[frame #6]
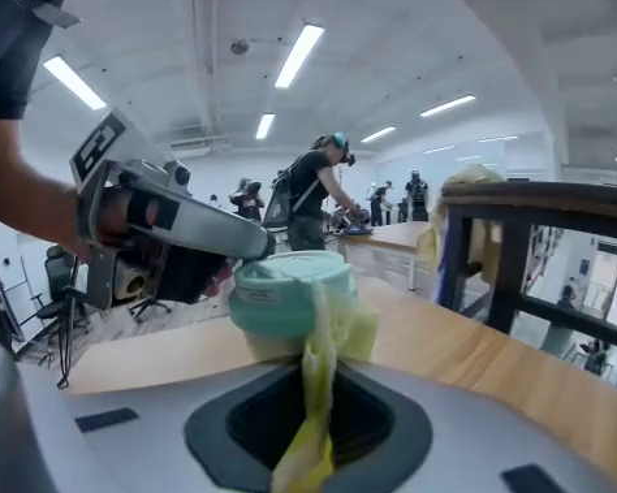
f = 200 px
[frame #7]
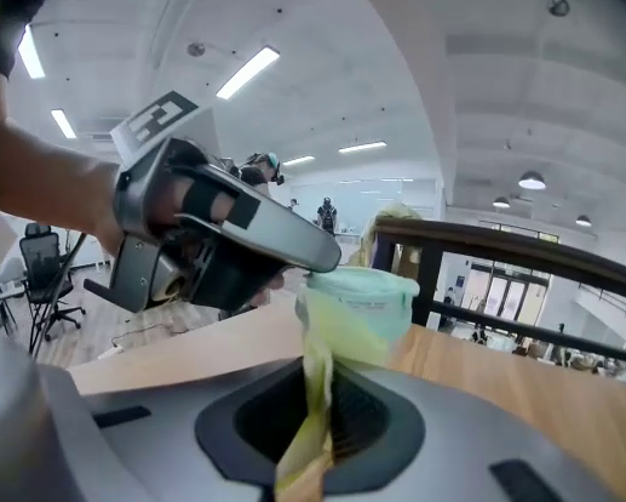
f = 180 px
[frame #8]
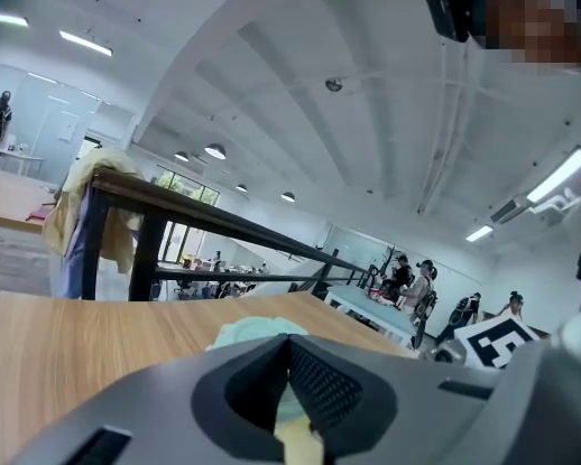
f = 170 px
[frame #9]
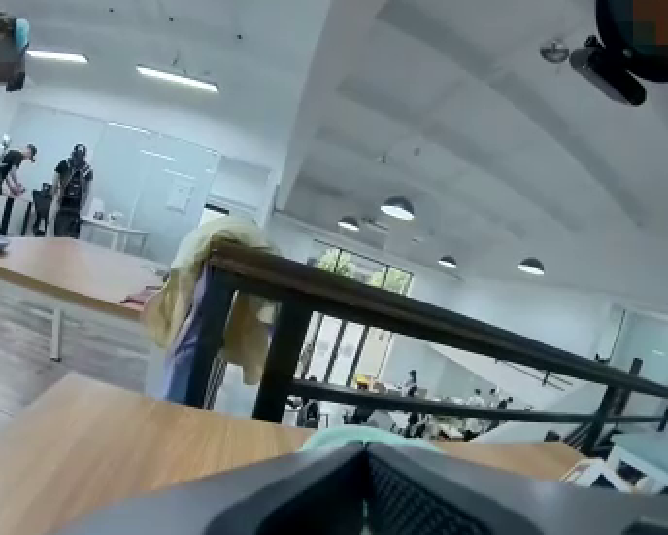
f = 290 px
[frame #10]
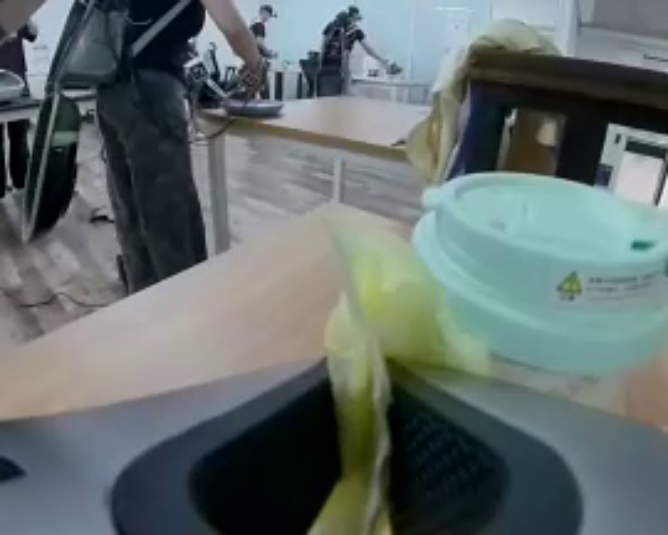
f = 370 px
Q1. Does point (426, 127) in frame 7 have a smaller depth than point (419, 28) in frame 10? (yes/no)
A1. yes

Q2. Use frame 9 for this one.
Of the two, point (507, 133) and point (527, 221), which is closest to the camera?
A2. point (507, 133)

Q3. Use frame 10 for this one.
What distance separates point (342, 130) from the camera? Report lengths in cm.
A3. approximately 109.7 centimetres

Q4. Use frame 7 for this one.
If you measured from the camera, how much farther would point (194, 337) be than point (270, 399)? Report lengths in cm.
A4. approximately 24.6 centimetres

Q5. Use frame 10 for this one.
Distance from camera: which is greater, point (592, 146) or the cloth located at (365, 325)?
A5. point (592, 146)

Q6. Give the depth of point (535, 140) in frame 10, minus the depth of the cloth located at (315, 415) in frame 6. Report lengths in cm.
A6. 42.8 centimetres

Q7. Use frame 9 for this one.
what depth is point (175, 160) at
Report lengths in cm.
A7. approximately 444.5 centimetres

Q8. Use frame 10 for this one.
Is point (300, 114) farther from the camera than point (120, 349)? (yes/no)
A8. yes

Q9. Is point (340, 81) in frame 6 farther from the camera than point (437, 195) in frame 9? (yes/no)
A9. no

